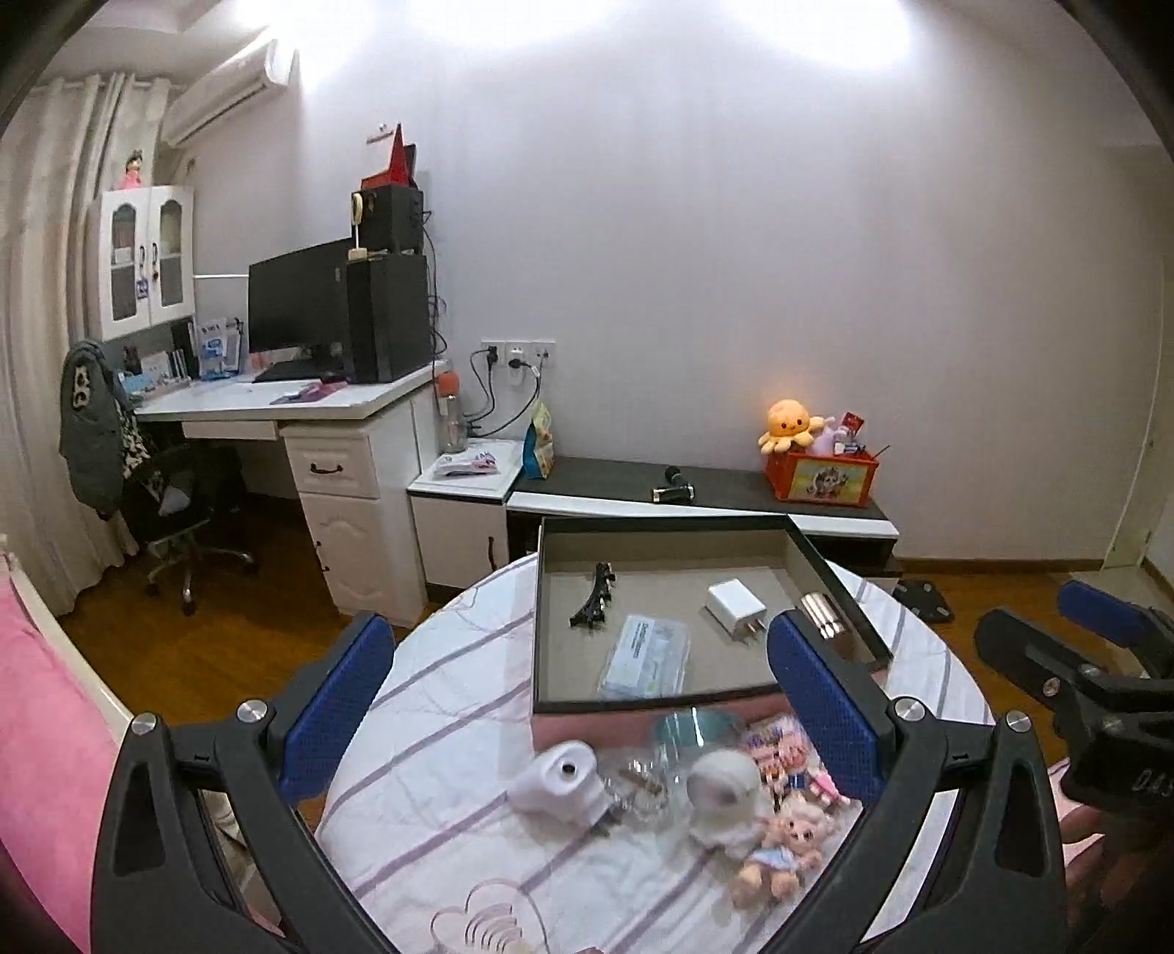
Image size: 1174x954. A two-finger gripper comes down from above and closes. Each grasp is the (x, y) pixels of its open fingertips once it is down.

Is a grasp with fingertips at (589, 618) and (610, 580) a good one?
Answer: No

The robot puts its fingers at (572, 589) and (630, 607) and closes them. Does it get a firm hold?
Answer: Yes

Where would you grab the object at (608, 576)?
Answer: [[582, 594], [621, 603]]

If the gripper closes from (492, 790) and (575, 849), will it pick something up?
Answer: No

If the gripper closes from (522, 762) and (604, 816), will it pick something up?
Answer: Yes

